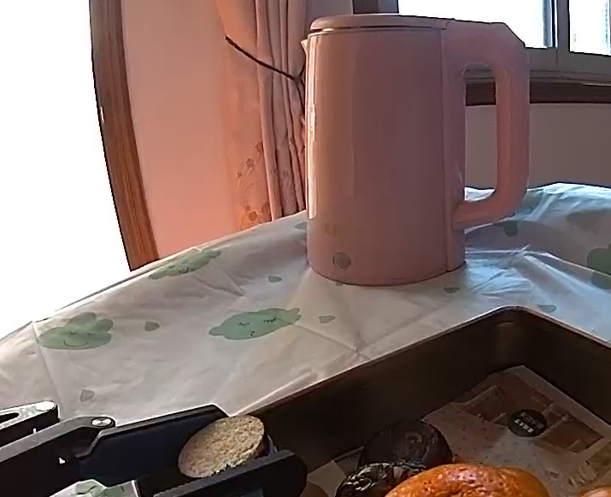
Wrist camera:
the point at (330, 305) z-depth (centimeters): 39.3
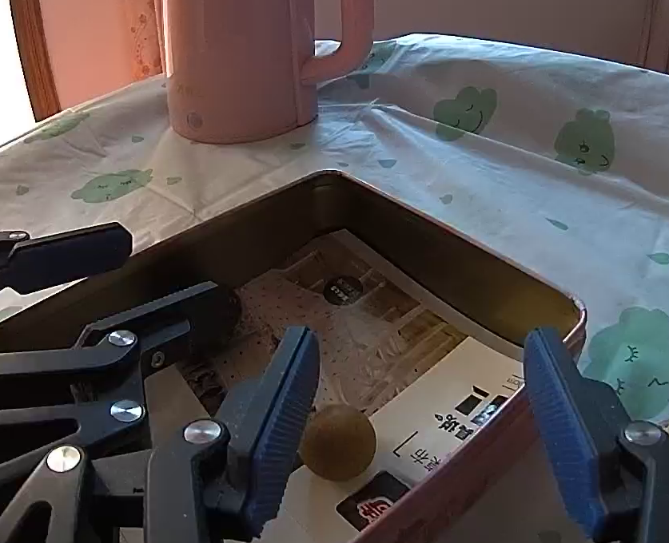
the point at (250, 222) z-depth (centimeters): 22.9
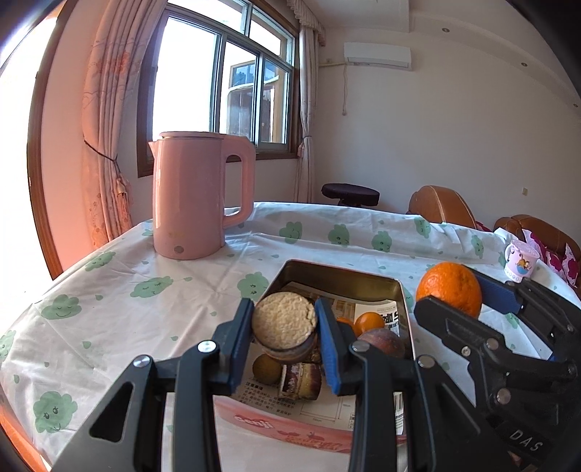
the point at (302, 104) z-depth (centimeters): 197.5
